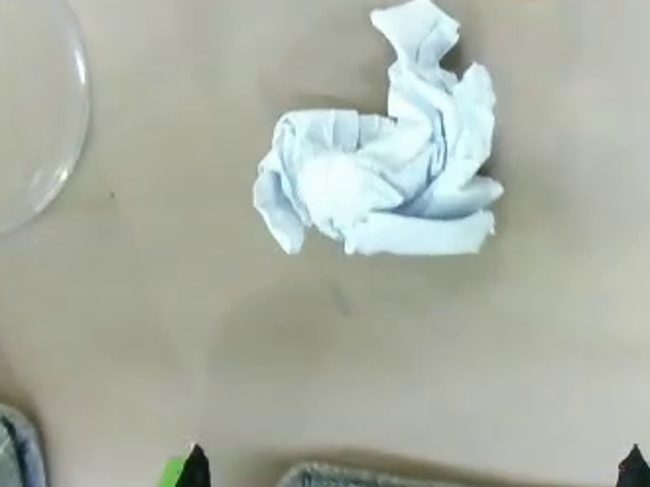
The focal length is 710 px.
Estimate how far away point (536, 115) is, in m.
0.199
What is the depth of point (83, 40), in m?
0.175
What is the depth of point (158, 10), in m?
0.175
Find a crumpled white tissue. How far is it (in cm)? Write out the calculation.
Pixel: (385, 168)
Edge pixels: (276, 126), (493, 126)
Apparent size = 493 - 276 = 217 px
Actual size ≈ 6.0 cm
Depth = focal length * actual size / apparent size = 710 * 6.0 / 217 = 19.6 cm
